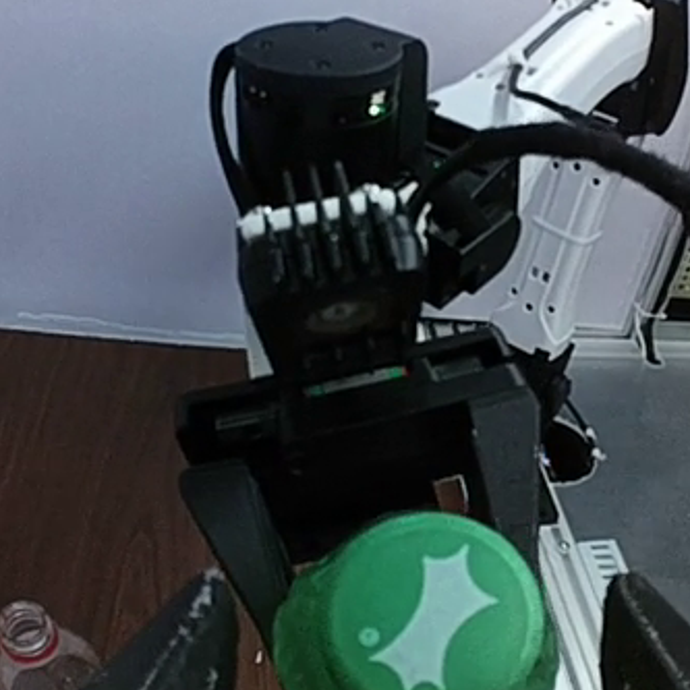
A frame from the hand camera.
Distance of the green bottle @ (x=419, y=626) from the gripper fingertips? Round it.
~2cm.

